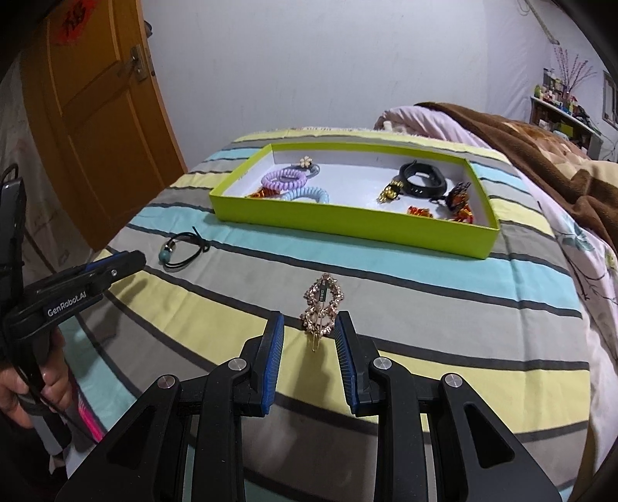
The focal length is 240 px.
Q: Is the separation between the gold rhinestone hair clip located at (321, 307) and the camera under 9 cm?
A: No.
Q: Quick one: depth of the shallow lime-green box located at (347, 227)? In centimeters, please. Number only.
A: 19.7
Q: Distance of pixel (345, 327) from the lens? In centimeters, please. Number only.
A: 10.3
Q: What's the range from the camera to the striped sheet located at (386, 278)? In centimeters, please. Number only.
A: 17.1
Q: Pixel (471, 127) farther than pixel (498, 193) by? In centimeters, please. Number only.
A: 22.2
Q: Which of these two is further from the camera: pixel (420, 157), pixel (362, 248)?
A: pixel (420, 157)
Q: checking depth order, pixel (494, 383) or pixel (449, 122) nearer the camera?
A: pixel (494, 383)
